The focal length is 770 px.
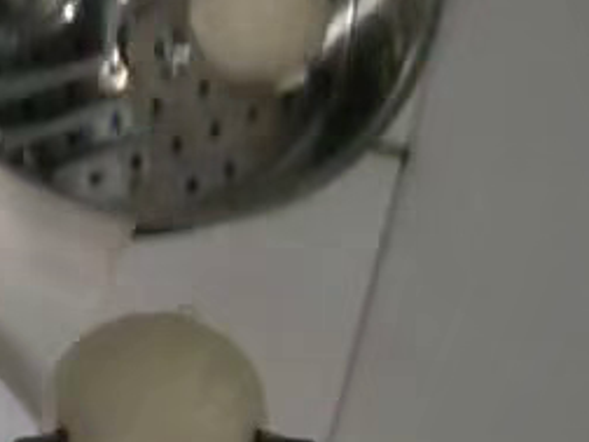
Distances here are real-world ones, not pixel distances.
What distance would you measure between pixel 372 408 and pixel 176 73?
322mm

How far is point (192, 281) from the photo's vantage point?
55.9cm

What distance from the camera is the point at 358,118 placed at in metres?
0.393

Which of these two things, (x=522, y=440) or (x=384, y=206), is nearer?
(x=522, y=440)

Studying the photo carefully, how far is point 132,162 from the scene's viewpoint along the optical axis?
395 millimetres

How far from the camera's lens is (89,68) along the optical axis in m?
0.386

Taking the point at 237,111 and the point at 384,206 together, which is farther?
the point at 384,206

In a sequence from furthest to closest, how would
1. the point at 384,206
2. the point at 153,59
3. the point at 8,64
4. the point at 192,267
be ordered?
1. the point at 384,206
2. the point at 192,267
3. the point at 153,59
4. the point at 8,64

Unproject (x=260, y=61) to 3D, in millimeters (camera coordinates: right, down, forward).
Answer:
(-19, -81, 402)

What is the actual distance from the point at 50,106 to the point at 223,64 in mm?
93

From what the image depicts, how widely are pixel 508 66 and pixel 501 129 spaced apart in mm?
52

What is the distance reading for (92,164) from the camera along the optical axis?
38.4 cm

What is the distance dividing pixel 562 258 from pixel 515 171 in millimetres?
86

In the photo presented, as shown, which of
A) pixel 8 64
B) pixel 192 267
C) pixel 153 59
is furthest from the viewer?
pixel 192 267

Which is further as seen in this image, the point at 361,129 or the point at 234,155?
the point at 234,155

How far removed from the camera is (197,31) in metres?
0.405

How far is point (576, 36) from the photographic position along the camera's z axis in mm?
567

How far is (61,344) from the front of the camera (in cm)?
50.5

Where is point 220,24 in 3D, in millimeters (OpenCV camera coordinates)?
(-39, -99, 394)

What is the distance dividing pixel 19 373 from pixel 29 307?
0.148ft

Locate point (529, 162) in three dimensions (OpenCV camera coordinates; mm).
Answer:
(153, -38, 565)

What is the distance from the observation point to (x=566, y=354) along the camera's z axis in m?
0.479

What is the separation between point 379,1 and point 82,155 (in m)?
0.169
